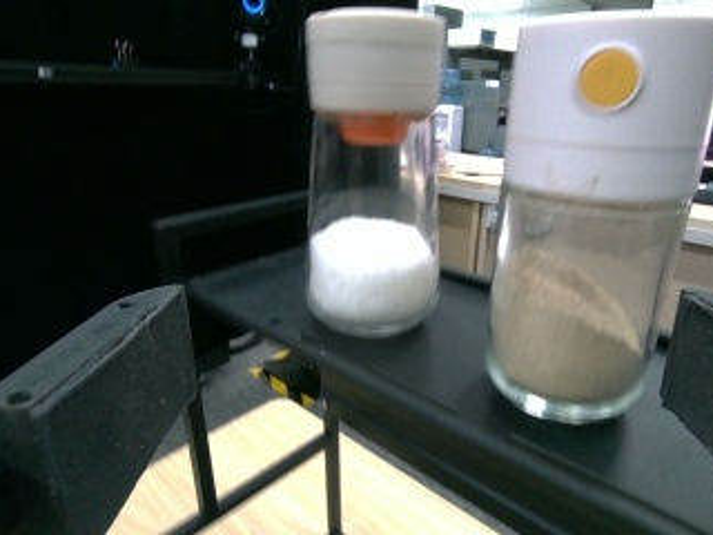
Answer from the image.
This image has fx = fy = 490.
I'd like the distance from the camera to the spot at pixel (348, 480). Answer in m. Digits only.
0.54
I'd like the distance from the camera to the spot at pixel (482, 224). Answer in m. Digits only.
1.67
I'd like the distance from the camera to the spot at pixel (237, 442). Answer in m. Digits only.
0.59
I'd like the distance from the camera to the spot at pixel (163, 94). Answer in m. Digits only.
1.27
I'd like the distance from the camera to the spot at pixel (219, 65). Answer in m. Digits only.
1.35
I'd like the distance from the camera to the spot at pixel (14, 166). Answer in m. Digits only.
1.08
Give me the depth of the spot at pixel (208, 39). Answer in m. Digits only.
1.31
